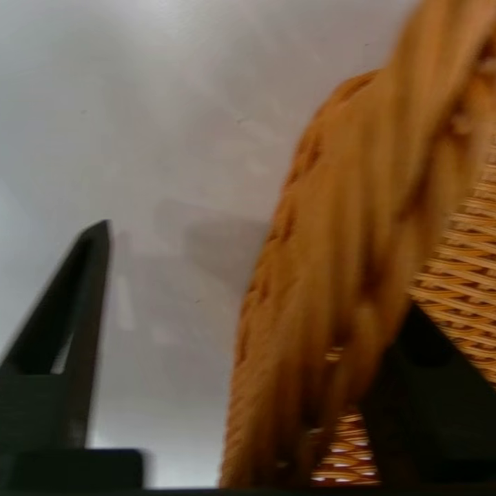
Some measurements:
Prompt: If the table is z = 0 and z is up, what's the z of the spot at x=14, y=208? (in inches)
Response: 0.0

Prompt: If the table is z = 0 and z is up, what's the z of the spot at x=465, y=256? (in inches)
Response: 0.7

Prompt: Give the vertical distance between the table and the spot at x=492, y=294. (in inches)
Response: 0.7

